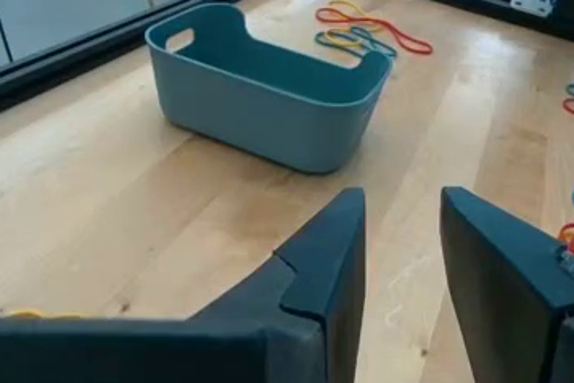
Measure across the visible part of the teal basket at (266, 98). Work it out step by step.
True size ~ 14.1 cm
Edges: (150, 50), (368, 121)
Apparent size = sqrt((368 - 150)**2 + (121 - 50)**2) = 229 px
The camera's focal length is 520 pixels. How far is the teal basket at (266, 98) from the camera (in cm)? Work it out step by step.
Distance from the camera = focal length * true size / apparent size = 520 * 14.1 / 229 = 32.0 cm
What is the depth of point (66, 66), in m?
0.382
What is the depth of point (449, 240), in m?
0.102
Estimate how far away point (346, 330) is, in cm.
7.5
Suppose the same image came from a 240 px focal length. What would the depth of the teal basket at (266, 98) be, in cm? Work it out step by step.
Distance from the camera = focal length * true size / apparent size = 240 * 14.1 / 229 = 14.8 cm
